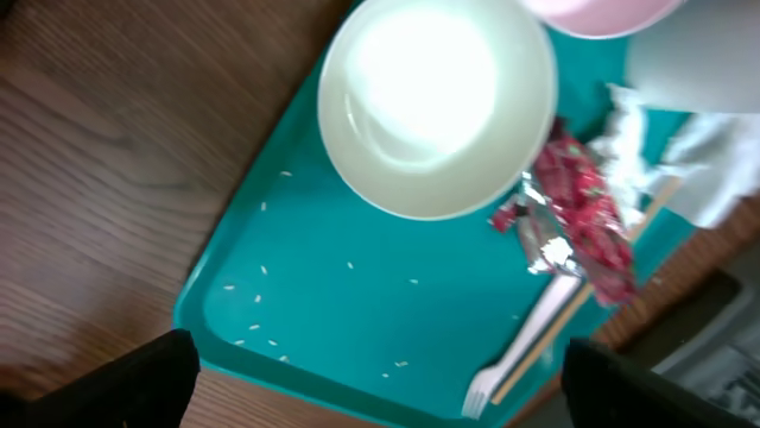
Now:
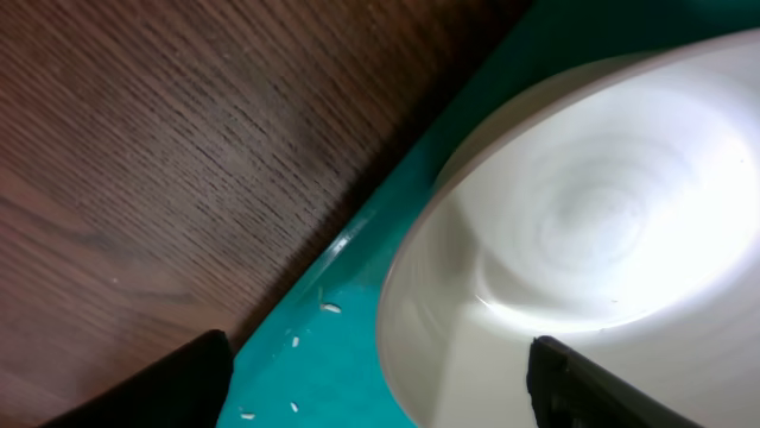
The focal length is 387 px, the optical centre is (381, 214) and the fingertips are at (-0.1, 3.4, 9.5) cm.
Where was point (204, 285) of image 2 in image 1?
[200, 173]
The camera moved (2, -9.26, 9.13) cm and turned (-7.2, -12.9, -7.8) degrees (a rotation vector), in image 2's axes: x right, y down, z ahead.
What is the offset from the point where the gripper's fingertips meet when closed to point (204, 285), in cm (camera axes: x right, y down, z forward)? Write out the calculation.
Match in image 1: (200, 173)
Lens distortion: small
Corrected for the turn = (200, 173) rotated by (7.2, 12.9, 7.8) degrees = (304, 110)
Parallax in y = 110 - 285 = -175 px
Pixels from centre = 110 - 214 = -104 px
Depth = (focal length * move down - pixels from centre * move ahead) / parallax = (387 * (-9.26) - (-104) * 9.13) / (-175) = (-3583.62 - (-949.52)) / (-175) = -2634.1 / (-175) = 15.1 cm
Right of the camera = (x - centre x) * depth / focal length = (204 - 381) * 15.1 / 387 = -6.9 cm
Down from the camera = (y - centre y) * depth / focal length = (285 - 214) * 15.1 / 387 = 2.8 cm
From the fingertips = (right, down, depth) - fingertips = (-6.9, 2.8, 15.1) - (-0.1, 3.4, 9.5) = (-6.8, -0.6, 5.6) cm
Is that point where the fingertips would close? no
